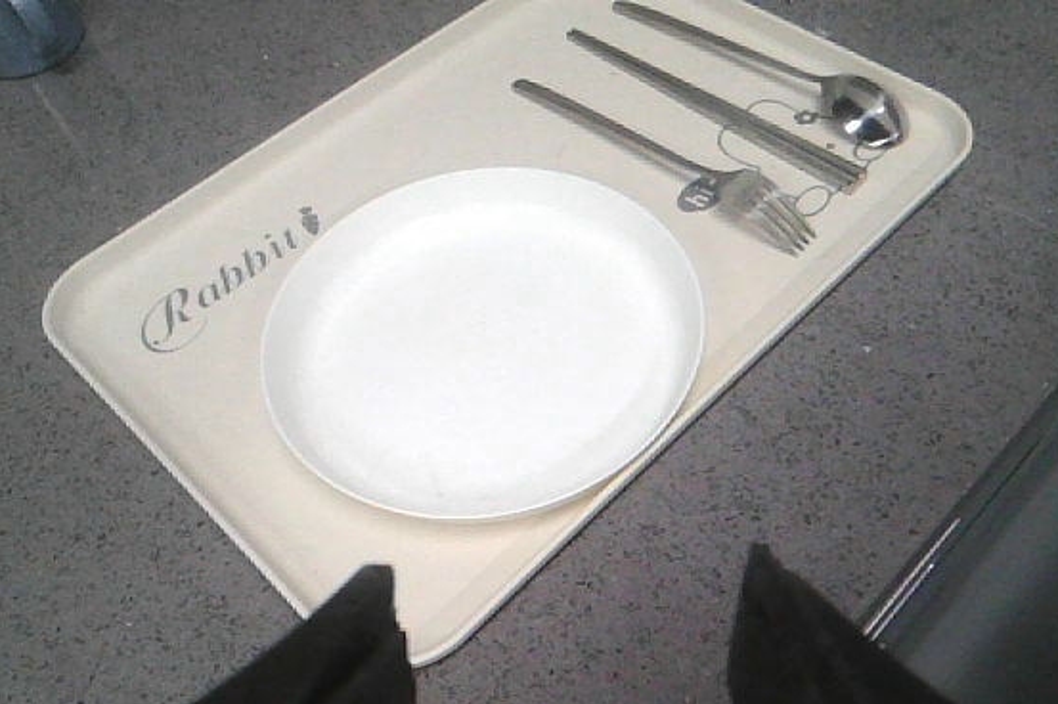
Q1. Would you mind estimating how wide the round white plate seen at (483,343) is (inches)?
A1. 7.2 in

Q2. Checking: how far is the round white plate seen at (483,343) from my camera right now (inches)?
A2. 15.9 in

